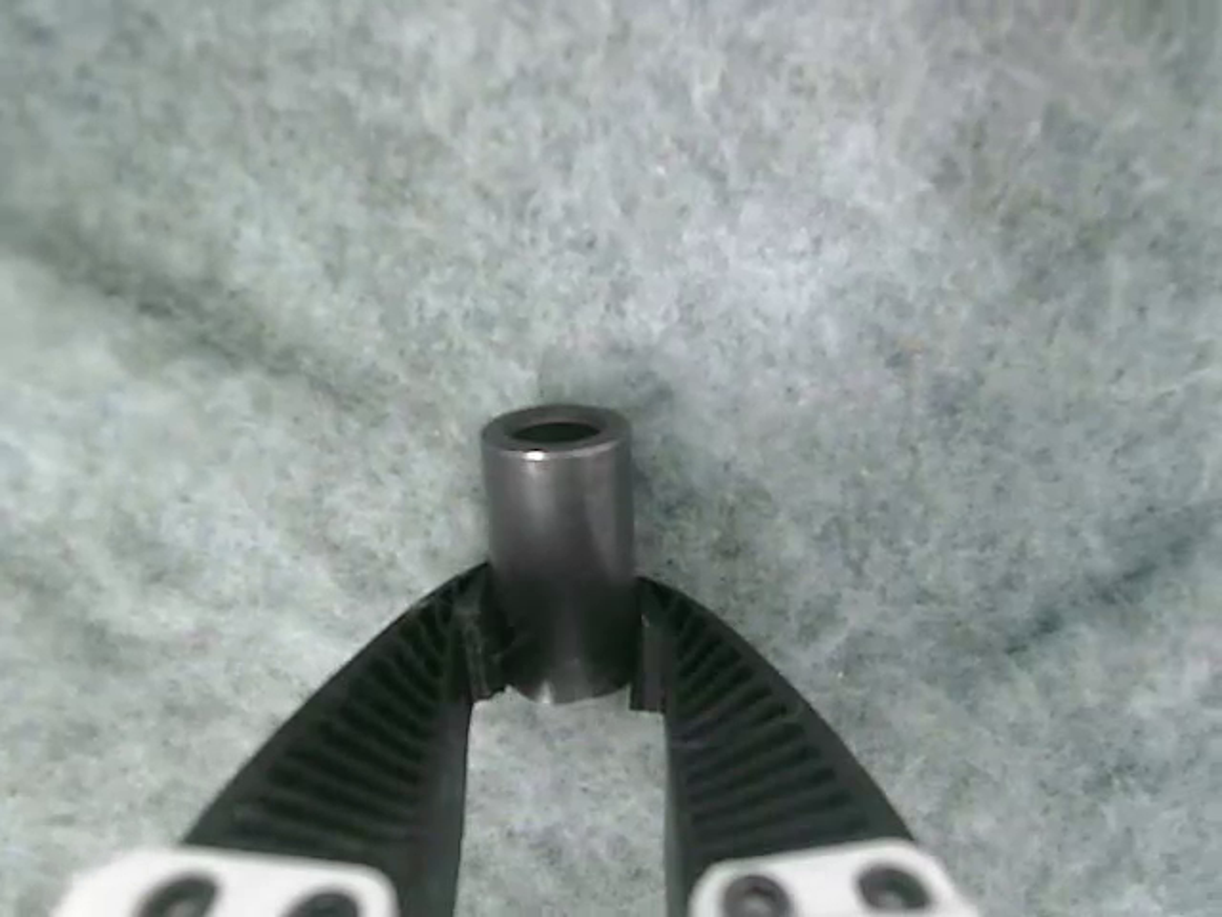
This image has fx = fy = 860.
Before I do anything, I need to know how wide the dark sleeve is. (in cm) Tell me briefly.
Around 1.8 centimetres across.
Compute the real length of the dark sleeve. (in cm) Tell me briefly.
3.8 centimetres or so.
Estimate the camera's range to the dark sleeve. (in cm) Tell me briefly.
10.3 centimetres, roughly.
